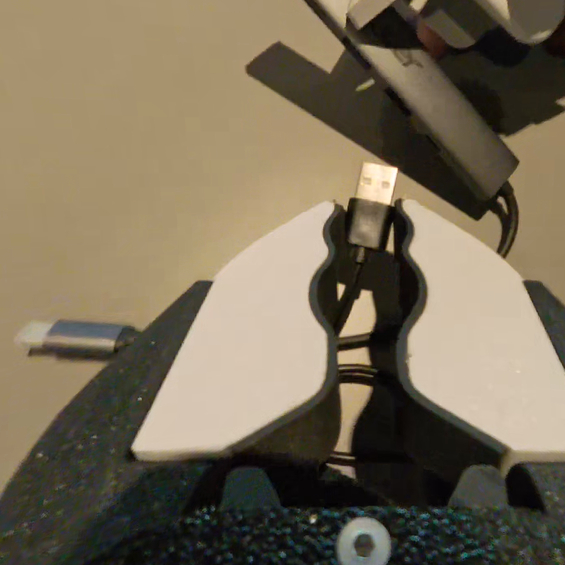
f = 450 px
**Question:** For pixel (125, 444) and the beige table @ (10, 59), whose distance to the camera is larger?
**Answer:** beige table @ (10, 59)

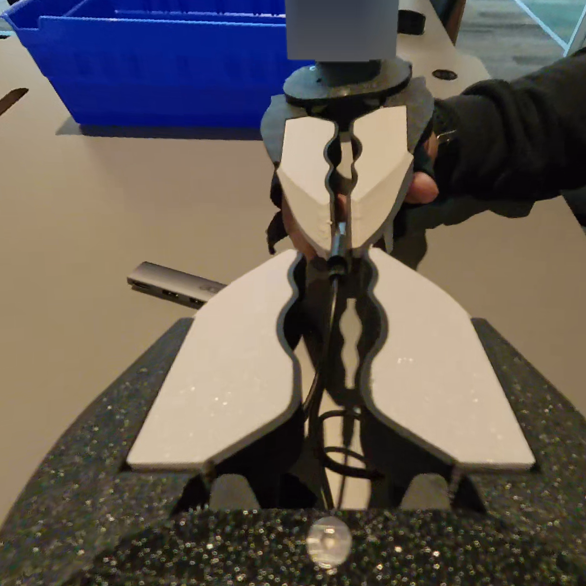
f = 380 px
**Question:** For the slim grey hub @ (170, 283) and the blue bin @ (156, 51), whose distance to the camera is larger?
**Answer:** blue bin

